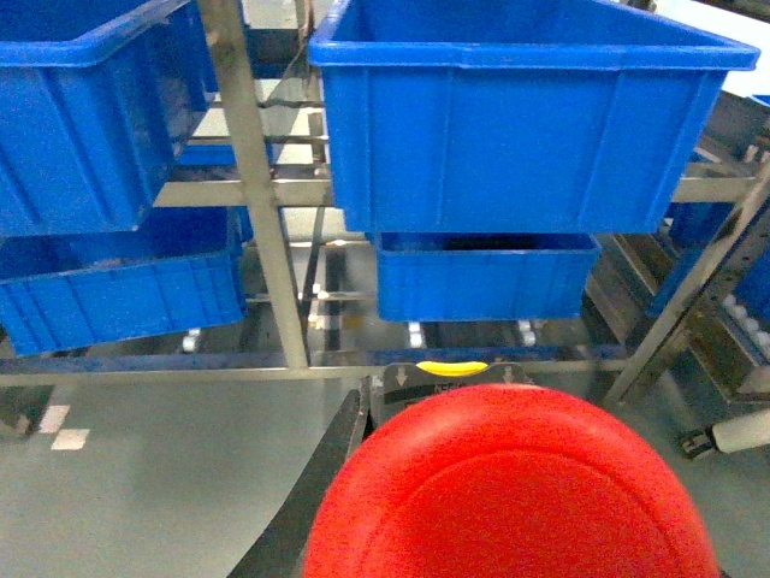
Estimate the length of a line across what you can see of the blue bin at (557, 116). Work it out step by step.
Actual size: about 32.5 cm
Opposite edges: (327, 116), (706, 116)
Size in the image = 706 - 327 = 379 px
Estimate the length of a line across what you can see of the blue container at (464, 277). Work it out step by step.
Actual size: about 40.5 cm
Opposite edges: (378, 277), (586, 277)
Size in the image = 586 - 378 = 208 px
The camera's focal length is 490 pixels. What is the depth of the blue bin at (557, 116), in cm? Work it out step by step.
Distance = focal length * actual size / size in the image = 490 * 32.5 / 379 = 42.0 cm
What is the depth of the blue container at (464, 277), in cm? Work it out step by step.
Distance = focal length * actual size / size in the image = 490 * 40.5 / 208 = 95.4 cm
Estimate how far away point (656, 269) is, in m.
1.048
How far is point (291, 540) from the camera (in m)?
0.069
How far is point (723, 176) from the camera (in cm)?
64.3
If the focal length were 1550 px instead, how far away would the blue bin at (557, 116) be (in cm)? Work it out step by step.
Distance = focal length * actual size / size in the image = 1550 * 32.5 / 379 = 132.9 cm
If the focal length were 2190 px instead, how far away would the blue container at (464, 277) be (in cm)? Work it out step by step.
Distance = focal length * actual size / size in the image = 2190 * 40.5 / 208 = 426.4 cm
